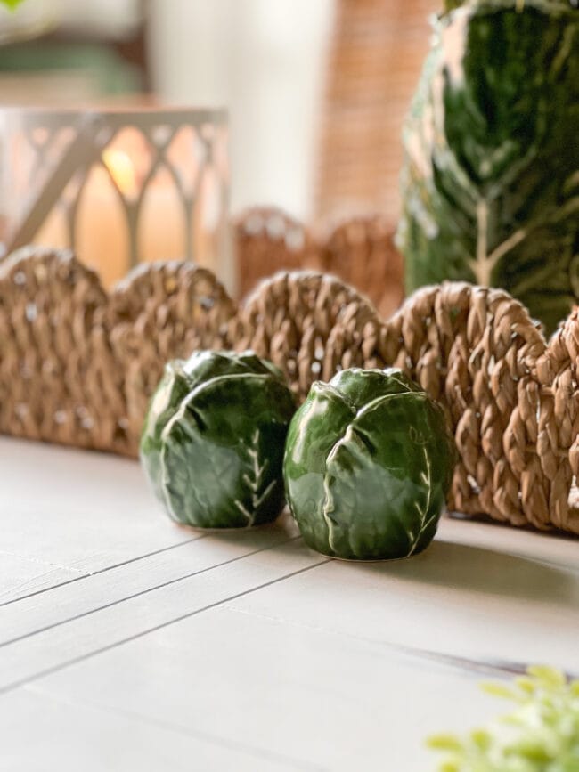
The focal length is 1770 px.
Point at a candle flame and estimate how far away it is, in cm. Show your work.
Position in the image: (121, 170)
Endpoints: (109, 149), (134, 194)
Size in pixels = sqrt((134 - 109)^2 + (194 - 149)^2) = 51 px
Real size ≈ 2.6 cm
Distance from the camera = focal length * real size / size in pixels = 1770 * 2.6 / 51 = 90.2 cm
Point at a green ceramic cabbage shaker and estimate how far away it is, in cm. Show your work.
Position in the image: (369, 467)
Endpoints: (363, 559), (372, 370)
Size in pixels = sqrt((372 - 363)^2 + (559 - 370)^2) = 189 px
Real size ≈ 7.3 cm
Distance from the camera = focal length * real size / size in pixels = 1770 * 7.3 / 189 = 68.4 cm
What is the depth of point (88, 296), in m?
0.840
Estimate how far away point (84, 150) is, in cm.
89.0
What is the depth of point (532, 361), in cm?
71.9
